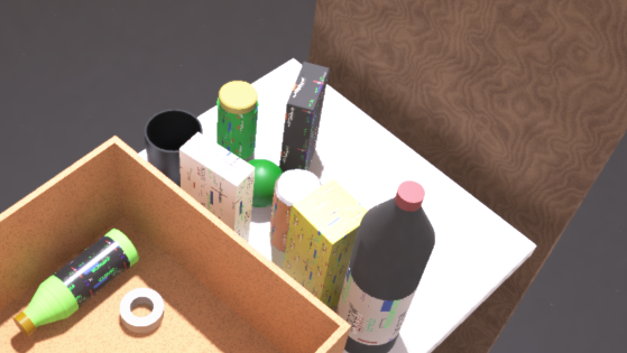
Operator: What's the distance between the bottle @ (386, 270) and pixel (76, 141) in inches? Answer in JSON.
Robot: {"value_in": 65.8}
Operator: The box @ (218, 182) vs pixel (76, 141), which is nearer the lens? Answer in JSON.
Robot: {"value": "box @ (218, 182)"}
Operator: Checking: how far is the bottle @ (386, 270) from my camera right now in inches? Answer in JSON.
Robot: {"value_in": 35.3}
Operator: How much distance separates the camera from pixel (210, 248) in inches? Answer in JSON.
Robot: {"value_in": 40.1}
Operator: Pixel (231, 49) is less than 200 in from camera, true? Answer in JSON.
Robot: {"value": true}
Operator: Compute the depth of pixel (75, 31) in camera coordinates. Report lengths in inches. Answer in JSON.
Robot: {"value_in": 104.2}
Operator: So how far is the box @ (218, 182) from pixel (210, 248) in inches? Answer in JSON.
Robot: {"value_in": 3.4}
